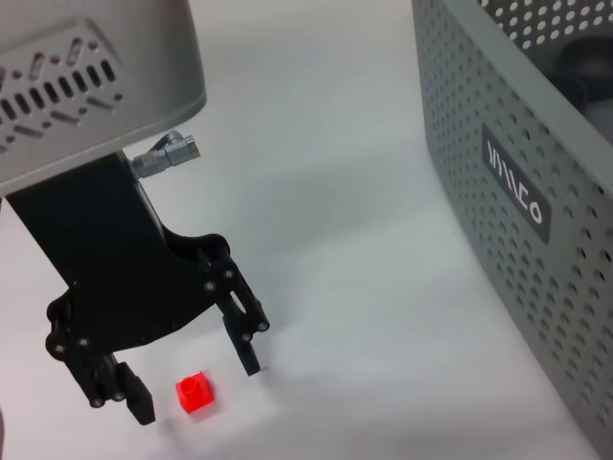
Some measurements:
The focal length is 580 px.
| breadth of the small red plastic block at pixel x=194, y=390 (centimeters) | 1.7 |
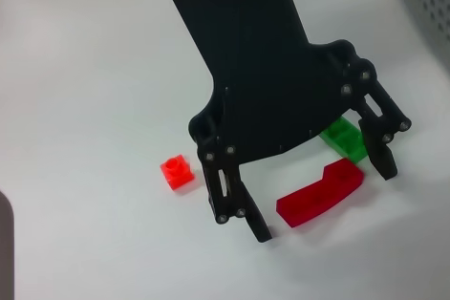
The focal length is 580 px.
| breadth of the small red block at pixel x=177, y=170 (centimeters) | 1.6 |
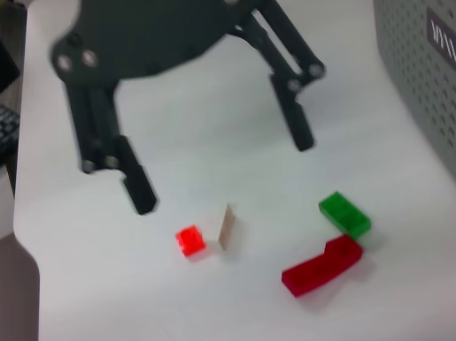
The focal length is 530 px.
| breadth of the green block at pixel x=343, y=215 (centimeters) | 1.7 |
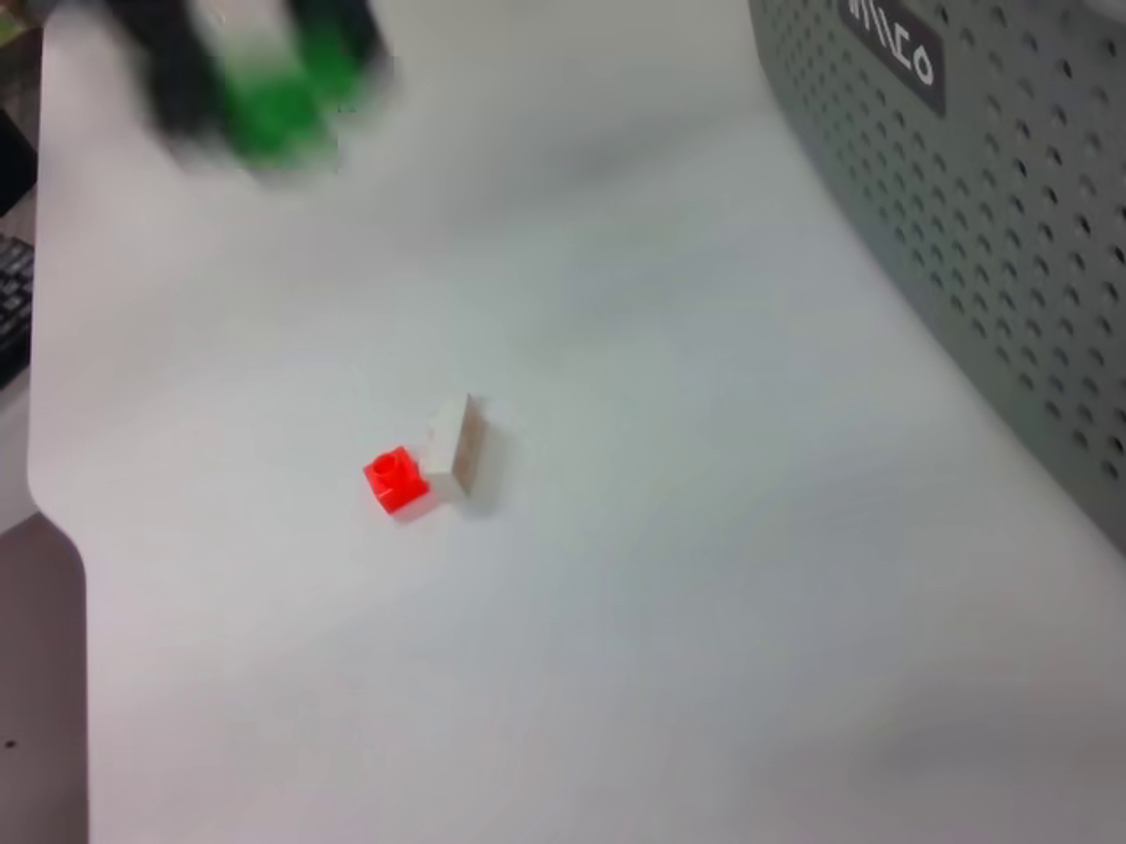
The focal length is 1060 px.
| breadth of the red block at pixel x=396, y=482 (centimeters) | 1.5 |
